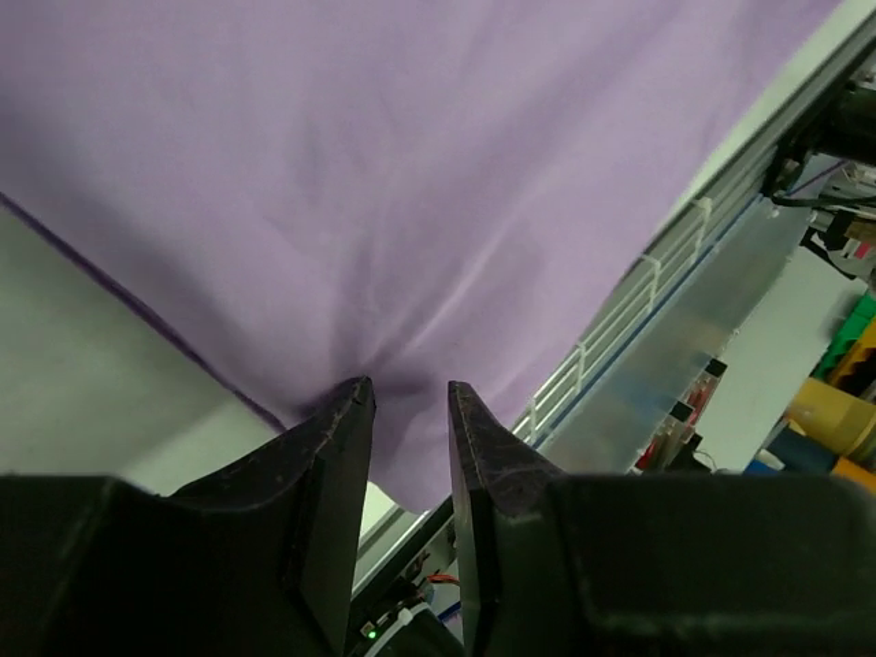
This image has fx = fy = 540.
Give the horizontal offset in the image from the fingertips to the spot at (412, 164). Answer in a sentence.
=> Seen from the wrist camera, the spot at (412, 164) is offset from the fingertips by 0.1 cm to the right.
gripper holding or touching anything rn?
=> Jaws open, left tip appears to touch the purple cloth
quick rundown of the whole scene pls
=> A large light purple cloth with a darker edge is spread over a pale surface, with some creases near the open black gripper jaws. Past the surface's edge there's a white wire rack and a translucent panel. The right side is cluttered with blurry yellow, orange, green and blue items, and there are some wires and a small green light near the bottom.
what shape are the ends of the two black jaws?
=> They taper to narrow, wedge-like tips.
